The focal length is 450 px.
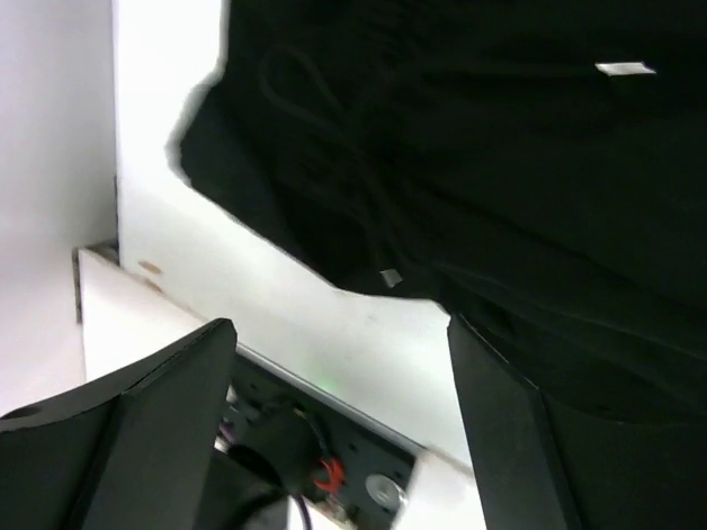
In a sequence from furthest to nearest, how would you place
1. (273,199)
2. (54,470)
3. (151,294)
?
(151,294), (273,199), (54,470)

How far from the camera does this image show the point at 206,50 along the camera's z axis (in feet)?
1.034

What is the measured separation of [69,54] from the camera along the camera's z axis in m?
0.395

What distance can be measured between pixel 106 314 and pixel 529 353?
0.428 m

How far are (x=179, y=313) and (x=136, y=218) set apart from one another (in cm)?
9.6

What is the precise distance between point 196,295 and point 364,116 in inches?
9.17

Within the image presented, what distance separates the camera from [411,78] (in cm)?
23.4

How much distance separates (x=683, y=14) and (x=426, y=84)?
109 millimetres

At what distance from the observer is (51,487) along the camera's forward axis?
0.200 ft

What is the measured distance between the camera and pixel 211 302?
1.278 feet

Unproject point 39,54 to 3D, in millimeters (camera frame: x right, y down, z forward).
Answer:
(-266, -179, 377)

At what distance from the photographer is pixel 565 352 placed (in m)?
0.230

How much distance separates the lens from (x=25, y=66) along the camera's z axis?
0.371m

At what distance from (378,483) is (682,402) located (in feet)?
0.711

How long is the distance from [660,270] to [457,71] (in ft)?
0.441

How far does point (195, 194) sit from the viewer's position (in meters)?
0.361

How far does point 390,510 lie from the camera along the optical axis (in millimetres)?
344

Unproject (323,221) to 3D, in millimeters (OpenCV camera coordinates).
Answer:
(-19, -29, 291)

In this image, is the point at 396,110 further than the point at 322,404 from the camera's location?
No

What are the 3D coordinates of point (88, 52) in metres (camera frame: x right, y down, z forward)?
(-0.242, -0.194, 0.405)

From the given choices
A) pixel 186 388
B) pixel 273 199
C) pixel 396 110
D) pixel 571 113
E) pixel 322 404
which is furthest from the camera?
pixel 322 404

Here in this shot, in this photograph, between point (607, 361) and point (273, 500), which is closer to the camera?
point (607, 361)

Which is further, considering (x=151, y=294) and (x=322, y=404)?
(x=151, y=294)
